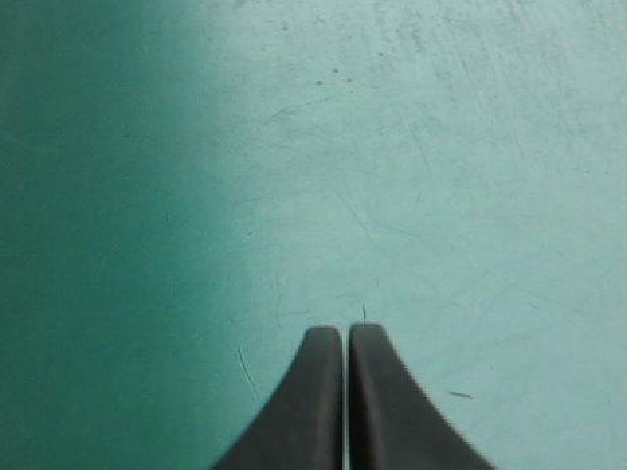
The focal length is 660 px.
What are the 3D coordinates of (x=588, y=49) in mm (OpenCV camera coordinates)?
(163, -111, 385)

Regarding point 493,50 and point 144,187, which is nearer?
point 144,187

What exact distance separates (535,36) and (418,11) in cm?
7.2

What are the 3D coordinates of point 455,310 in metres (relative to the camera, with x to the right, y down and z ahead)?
(0.062, 0.033, 0.289)

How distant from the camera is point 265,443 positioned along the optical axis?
81mm

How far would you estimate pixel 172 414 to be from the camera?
26.2 cm

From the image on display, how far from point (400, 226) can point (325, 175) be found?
0.046 metres

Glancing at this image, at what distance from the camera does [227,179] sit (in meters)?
0.323

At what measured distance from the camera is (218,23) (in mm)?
385

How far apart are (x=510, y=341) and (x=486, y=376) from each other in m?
0.020

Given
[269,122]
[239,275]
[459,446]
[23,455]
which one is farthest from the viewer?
[269,122]

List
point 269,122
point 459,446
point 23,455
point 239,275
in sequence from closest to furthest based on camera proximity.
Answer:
point 459,446 < point 23,455 < point 239,275 < point 269,122

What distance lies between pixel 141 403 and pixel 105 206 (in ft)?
0.317

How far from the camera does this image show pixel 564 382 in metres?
0.273

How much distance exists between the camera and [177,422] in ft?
0.855

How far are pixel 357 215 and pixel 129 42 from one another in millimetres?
168

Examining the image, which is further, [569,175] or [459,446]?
[569,175]

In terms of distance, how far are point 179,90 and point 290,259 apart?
0.393 feet

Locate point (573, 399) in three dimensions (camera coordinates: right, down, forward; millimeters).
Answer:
(105, 66, 270)

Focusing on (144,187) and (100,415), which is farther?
(144,187)

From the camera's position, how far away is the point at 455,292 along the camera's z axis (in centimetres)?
29.4

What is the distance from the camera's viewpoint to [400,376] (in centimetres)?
9.8

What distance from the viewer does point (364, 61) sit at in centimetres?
37.3
